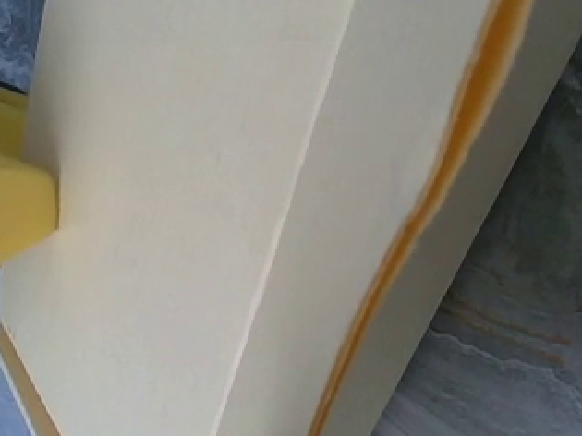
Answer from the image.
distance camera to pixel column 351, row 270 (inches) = 3.3
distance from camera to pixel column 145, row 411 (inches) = 5.3
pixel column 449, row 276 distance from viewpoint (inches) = 5.2
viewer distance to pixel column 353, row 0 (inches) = 3.5
